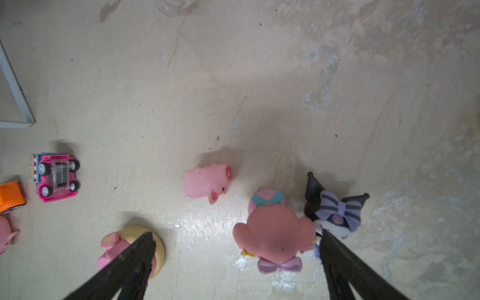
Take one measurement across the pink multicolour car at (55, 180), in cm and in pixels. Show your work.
Real size ≈ 4.9 cm
Edges: (55, 153), (55, 200)
Apparent size = 200 − 153 = 47 px
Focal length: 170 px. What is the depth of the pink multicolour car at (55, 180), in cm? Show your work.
Distance = focal length × real size / apparent size = 170 × 4.9 / 47 = 17.7 cm
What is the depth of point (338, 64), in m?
0.15
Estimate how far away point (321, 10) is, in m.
0.15
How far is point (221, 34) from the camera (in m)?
0.17
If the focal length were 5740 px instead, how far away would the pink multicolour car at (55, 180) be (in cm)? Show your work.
Distance = focal length × real size / apparent size = 5740 × 4.9 / 47 = 598.4 cm
